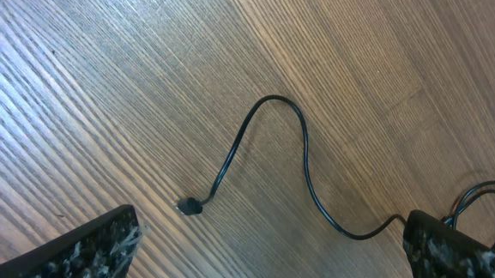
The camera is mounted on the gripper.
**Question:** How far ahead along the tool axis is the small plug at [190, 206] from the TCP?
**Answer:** About 10.1 cm

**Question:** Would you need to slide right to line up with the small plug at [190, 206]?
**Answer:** No

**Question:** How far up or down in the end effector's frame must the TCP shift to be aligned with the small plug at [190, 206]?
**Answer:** 8.6 cm down

